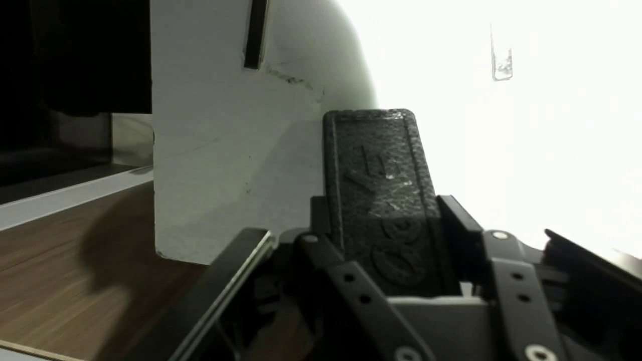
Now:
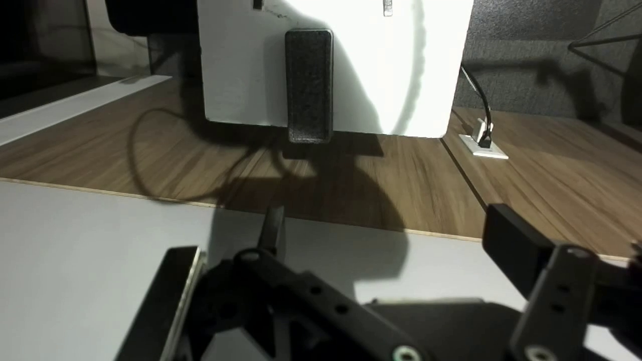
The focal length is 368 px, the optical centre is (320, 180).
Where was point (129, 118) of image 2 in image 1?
[118, 216]
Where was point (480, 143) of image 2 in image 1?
hidden
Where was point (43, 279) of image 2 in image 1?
out of view
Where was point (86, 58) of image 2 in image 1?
[103, 146]
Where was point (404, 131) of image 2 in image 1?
hidden
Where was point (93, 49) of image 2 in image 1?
[111, 137]
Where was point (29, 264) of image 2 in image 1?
out of view
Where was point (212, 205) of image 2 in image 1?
out of view
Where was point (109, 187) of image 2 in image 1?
[27, 336]
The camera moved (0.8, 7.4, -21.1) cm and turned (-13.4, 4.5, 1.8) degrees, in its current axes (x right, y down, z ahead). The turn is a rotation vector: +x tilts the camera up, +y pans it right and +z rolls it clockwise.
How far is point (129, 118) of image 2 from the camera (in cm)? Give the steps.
In image 1: (118, 216)
Lens distortion: small
With the camera's turn undone = (118, 216) rotated by (13.4, -4.5, -1.8) degrees = (78, 136)
Shift in x = 78 - 129 = -51 px
Pixels from centre = 78 - 320 = -242 px
Depth = (focal length * move right - pixels from centre * move ahead) / shift = (368 * 0.8 - (-242) * (-21.1)) / (-51) = (294.4 - 5106.2) / (-51) = -4811.8 / (-51) = 94.3 cm
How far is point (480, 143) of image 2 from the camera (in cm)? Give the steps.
In image 1: hidden, so can't triangulate
Depth ≈ 95.2 cm
